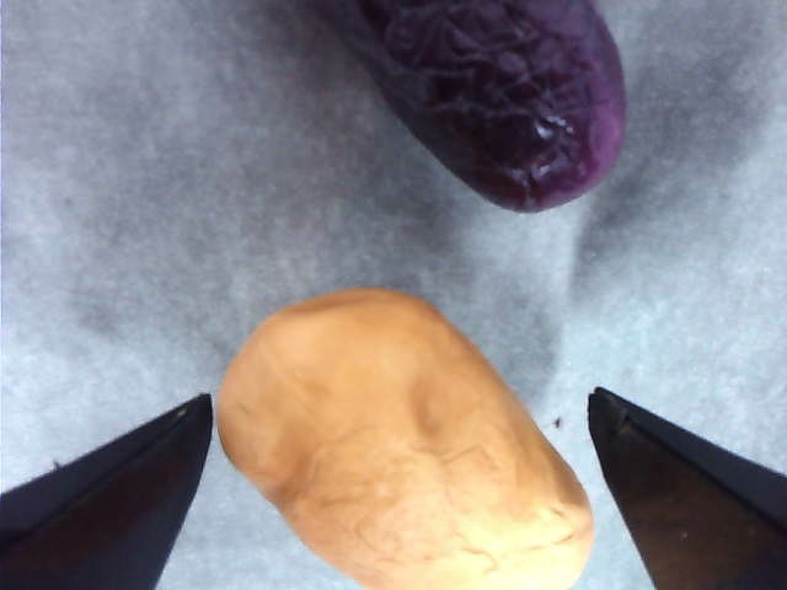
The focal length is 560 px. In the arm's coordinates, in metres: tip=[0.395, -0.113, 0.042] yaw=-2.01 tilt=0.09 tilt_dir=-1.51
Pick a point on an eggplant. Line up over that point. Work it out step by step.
Eggplant: pixel (507, 86)
Going straight down, the gripper lands at: (402, 408)
Error right in the image ≈ 0.020 m
Error up in the image ≈ 0.071 m
Image right, in the arm's axes = (cos(yaw), sin(yaw)) = (cos(-2.01), sin(-2.01)) = (-0.425, -0.905)
Image up, in the arm's axes = (-sin(yaw), cos(yaw)) = (0.905, -0.425)
Move = error right · image right + error up · image up = 0.020 · (-0.425, -0.905) + 0.071 · (0.905, -0.425) = (0.056, -0.048) m
Goal = tip + move = (0.395, -0.113) + (0.056, -0.048) = (0.451, -0.161) m
Length of the move = √(0.056² + (-0.048)²) = 0.074 m
Lined up before moving (within 0.02 m)? 0.074 ≥ 0.02, so no
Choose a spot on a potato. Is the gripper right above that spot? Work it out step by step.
Potato: pixel (367, 418)
Going straight down, the gripper lands at: (402, 408)
Error right in the image ≈ -0.008 m
Error up in the image ≈ 0.012 m
Image right, in the arm's axes = (cos(yaw), sin(yaw)) = (cos(-2.01), sin(-2.01)) = (-0.425, -0.905)
Image up, in the arm's axes = (-sin(yaw), cos(yaw)) = (0.905, -0.425)
Move = error right · image right + error up · image up = -0.008 · (-0.425, -0.905) + 0.012 · (0.905, -0.425) = (0.014, 0.002) m
Goal = tip + move = (0.395, -0.113) + (0.014, 0.002) = (0.409, -0.111) m
Length of the move = √(0.014² + 0.002²) = 0.014 m
Lined up (within 0.02 m)? 0.014 < 0.02, so yes
